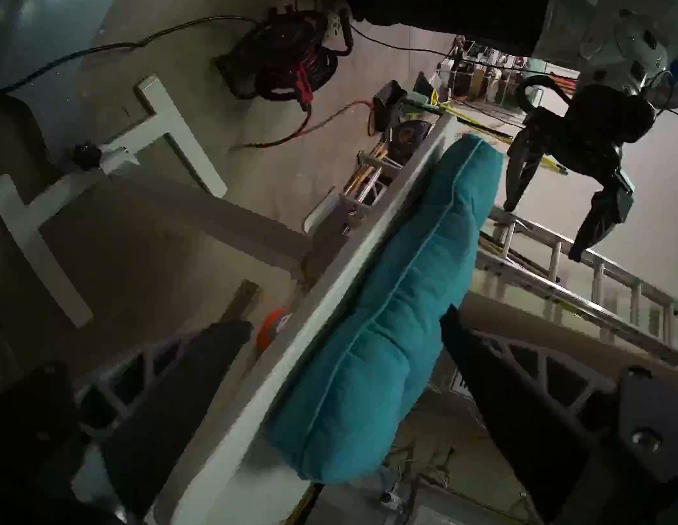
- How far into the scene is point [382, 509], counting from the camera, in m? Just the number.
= 1.52
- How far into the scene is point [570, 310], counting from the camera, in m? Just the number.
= 1.65
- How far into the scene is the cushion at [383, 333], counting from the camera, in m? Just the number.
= 0.29
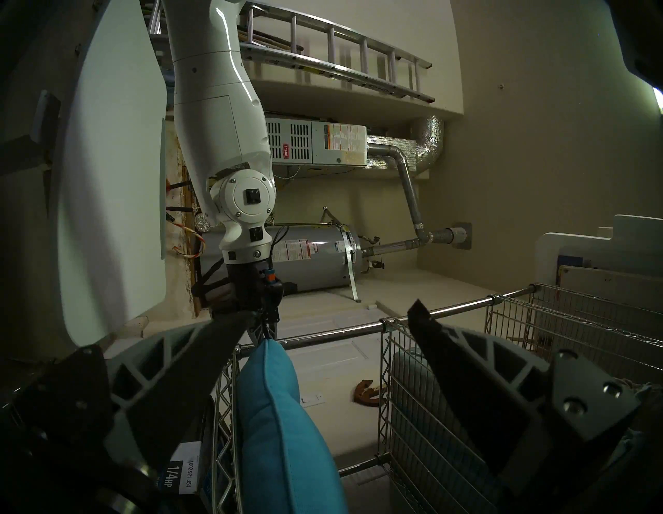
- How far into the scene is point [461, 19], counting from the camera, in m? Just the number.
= 2.14
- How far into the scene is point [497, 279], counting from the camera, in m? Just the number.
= 2.23
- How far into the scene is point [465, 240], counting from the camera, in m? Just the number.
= 2.56
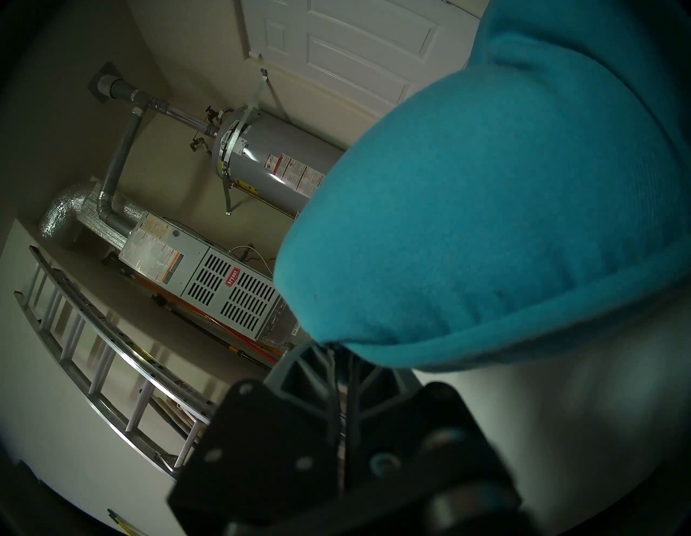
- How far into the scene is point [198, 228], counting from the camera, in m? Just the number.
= 2.18
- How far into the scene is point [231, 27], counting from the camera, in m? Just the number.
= 1.31
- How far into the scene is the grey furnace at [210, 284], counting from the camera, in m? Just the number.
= 1.46
